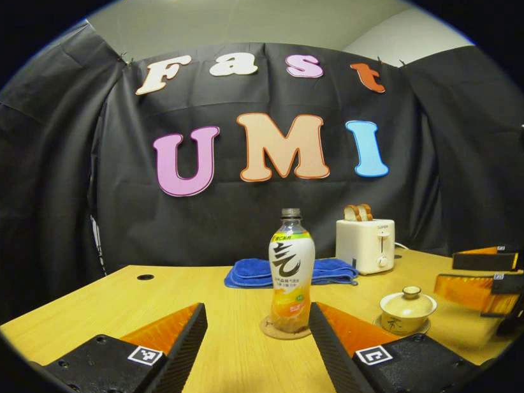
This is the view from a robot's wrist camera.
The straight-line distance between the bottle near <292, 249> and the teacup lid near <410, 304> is 7.3 inches.
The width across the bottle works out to 2.1 inches.
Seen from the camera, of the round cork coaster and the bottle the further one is the round cork coaster.
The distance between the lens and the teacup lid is 7.3 inches.
